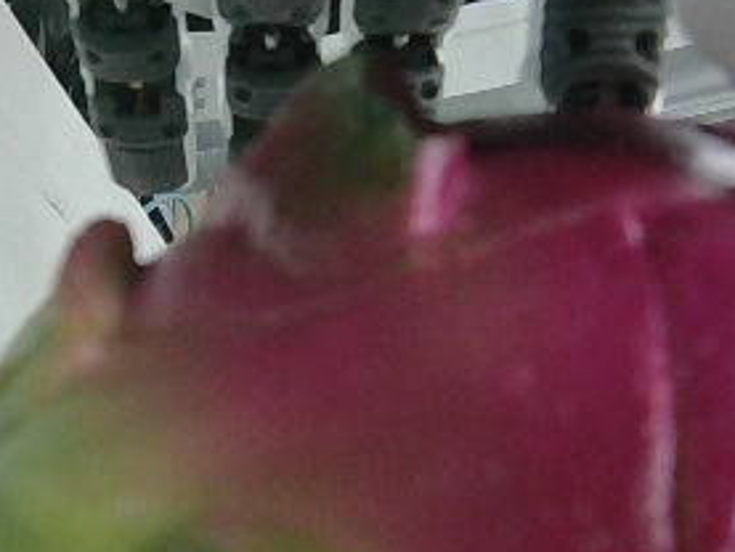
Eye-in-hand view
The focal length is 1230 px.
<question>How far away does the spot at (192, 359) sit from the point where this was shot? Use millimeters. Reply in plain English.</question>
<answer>Its depth is about 90 mm.</answer>
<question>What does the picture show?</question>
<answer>It shows a close-up of a pink-red dragon fruit in front of the dark fingers of a robotic hand.</answer>
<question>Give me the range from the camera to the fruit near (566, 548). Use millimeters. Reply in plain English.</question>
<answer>I'd estimate 77 mm.</answer>
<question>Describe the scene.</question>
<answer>A large pink-red dragon fruit with green-tinged scales fills most of the view, slightly blurred because it is so close. Behind it, the dark jointed fingers of a robotic hand come down from the top edge. The background has white and grey surfaces.</answer>
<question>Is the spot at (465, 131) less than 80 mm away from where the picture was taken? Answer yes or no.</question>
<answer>no</answer>
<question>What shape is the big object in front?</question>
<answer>It is rounded and bulky, with pointed, leaf-like flaps sticking out from its skin.</answer>
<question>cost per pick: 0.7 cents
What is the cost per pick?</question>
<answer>0.7 cents</answer>
